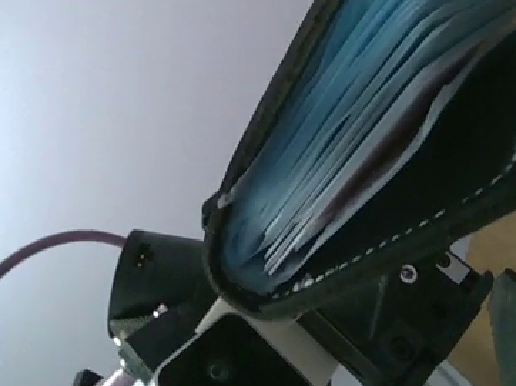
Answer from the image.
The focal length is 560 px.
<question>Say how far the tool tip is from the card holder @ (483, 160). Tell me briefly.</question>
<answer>The gap from the gripper tips to the card holder @ (483, 160) is around 4.7 cm.</answer>
